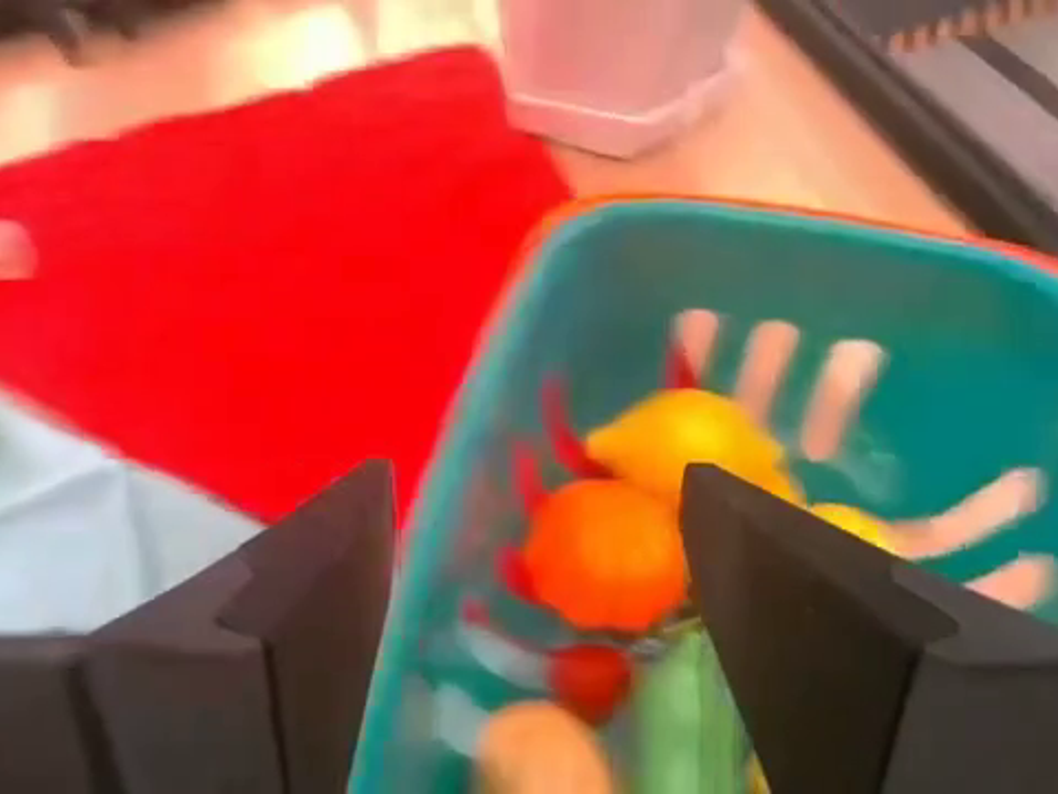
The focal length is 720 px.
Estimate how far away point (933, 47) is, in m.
1.73
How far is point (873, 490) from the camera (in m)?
0.26
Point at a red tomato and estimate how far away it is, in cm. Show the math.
Location: (591, 671)
Opposite edges: (549, 683), (631, 683)
Span in the image = 631 - 549 = 82 px
Actual span ≈ 2.6 cm
Depth = focal length × actual span / span in the image = 720 × 2.6 / 82 = 22.8 cm
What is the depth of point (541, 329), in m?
0.21
